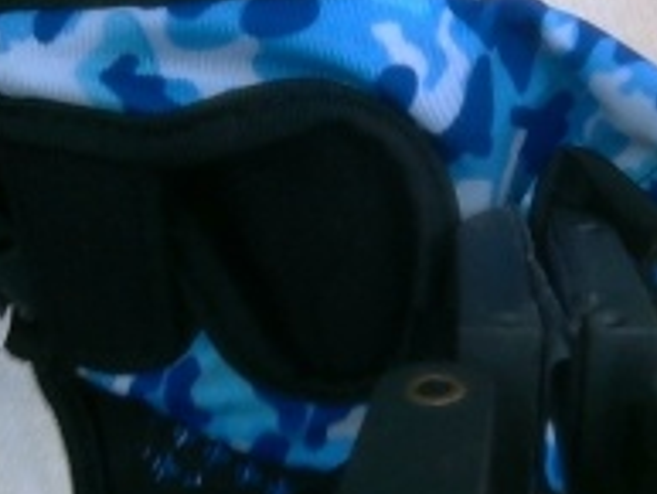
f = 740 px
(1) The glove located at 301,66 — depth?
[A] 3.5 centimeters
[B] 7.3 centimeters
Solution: [B]
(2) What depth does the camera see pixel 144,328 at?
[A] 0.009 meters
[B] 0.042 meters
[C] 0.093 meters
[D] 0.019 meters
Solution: [C]
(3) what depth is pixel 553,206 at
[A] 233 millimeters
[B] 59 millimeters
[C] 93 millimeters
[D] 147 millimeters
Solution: [C]
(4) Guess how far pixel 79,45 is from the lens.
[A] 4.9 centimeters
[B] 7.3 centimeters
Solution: [B]
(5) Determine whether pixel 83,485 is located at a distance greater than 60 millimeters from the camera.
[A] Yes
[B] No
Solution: [A]
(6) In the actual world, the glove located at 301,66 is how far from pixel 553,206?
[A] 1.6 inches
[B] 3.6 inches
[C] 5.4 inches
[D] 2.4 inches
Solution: [A]
